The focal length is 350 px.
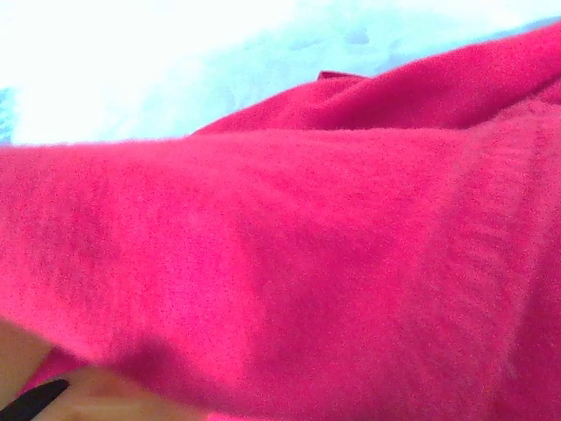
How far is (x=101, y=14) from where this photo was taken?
0.33m

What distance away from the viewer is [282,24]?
215 mm

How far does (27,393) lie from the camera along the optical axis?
0.198ft

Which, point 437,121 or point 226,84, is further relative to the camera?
point 226,84

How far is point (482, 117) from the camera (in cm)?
12.7

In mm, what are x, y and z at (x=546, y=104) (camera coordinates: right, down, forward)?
(93, -38, 120)

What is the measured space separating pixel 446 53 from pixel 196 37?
0.631 feet

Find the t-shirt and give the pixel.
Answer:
(289, 263)

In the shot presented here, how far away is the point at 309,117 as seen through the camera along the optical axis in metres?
0.14

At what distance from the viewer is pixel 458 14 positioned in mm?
161

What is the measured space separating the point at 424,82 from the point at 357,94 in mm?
26

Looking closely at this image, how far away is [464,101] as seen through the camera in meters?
0.13

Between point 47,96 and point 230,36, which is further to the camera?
point 47,96

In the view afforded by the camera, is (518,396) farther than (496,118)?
No

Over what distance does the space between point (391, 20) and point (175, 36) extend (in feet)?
0.56

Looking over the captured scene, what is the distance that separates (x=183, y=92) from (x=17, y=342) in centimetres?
22.7

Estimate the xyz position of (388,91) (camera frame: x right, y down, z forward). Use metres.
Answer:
(0.041, -0.047, 0.131)

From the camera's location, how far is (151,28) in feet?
0.94
